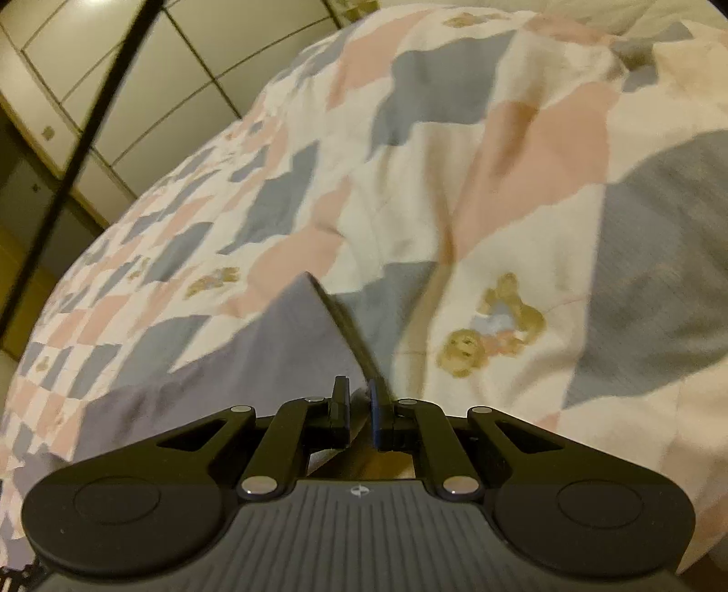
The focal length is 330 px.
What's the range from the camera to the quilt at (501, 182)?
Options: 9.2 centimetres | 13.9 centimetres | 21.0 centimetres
21.0 centimetres
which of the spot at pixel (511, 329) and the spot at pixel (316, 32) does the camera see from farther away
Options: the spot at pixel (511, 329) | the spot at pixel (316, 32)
the spot at pixel (316, 32)
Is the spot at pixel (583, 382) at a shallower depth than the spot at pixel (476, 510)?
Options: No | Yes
No
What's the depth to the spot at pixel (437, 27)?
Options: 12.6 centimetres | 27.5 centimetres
27.5 centimetres
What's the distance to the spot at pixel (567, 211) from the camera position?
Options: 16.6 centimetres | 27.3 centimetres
16.6 centimetres
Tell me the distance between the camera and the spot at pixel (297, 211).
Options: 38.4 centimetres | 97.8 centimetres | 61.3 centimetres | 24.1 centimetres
38.4 centimetres
